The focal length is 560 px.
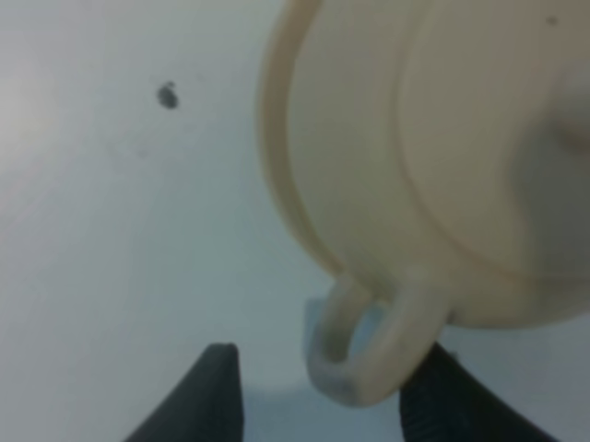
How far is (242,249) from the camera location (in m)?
0.16

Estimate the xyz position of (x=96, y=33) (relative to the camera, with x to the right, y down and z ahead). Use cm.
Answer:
(-5.4, -5.1, 15.3)

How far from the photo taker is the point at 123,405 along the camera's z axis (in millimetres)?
168

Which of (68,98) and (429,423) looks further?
(68,98)

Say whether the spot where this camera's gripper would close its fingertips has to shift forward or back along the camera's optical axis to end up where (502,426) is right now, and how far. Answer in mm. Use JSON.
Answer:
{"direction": "back", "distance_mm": 40}

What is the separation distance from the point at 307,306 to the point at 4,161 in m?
0.09

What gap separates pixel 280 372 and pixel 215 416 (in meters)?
0.08

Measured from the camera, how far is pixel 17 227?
158 mm

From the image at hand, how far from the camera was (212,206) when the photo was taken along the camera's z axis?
16.1cm

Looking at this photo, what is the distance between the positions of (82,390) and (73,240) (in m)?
0.04

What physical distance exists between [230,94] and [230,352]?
0.255 ft

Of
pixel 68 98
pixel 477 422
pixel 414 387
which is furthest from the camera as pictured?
pixel 68 98

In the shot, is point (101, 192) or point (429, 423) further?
point (101, 192)

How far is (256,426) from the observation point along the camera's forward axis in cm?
17.2

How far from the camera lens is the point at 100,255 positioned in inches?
6.35

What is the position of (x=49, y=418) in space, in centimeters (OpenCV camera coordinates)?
(-7.3, 5.8, 16.7)

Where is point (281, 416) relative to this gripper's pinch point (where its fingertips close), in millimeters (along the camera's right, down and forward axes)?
(-7, 30, 52)

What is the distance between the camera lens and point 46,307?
0.16m

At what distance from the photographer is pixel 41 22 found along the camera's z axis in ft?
0.50

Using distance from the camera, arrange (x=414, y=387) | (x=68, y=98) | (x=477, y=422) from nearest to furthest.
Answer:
(x=477, y=422) < (x=414, y=387) < (x=68, y=98)

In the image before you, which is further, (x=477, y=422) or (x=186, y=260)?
(x=186, y=260)

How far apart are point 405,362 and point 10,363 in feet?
0.39

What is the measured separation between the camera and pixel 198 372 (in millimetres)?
101

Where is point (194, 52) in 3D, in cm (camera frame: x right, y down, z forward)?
(-2.8, -4.6, 15.5)

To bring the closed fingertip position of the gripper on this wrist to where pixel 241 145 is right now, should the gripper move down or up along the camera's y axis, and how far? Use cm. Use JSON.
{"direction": "up", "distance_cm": 5.2}

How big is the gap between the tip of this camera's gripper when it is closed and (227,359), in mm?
22
